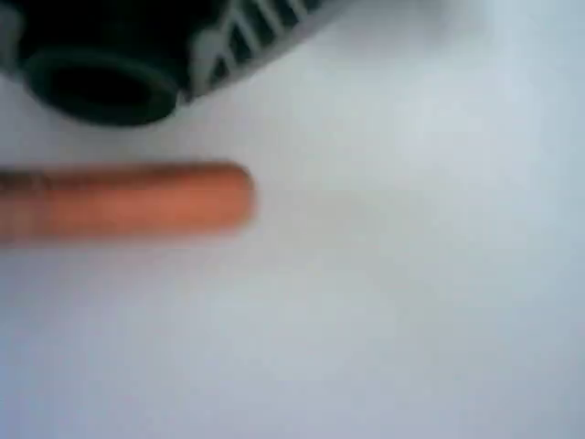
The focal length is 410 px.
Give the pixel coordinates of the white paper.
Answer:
(411, 302)

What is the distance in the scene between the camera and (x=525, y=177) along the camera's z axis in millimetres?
131

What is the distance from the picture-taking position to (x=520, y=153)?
0.130 m

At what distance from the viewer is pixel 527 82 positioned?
0.409ft

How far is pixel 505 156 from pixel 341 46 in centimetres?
6.3

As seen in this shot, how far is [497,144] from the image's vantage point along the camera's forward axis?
0.131 metres

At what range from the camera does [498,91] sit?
0.127 m

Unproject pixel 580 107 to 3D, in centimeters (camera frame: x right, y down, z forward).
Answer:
(8.7, -3.1, 12.2)

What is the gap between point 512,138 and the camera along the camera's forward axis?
0.425 feet

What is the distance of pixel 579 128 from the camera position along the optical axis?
0.406ft

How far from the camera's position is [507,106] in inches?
5.03

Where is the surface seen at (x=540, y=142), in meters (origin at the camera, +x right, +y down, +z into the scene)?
(0.078, -0.022, 0.127)
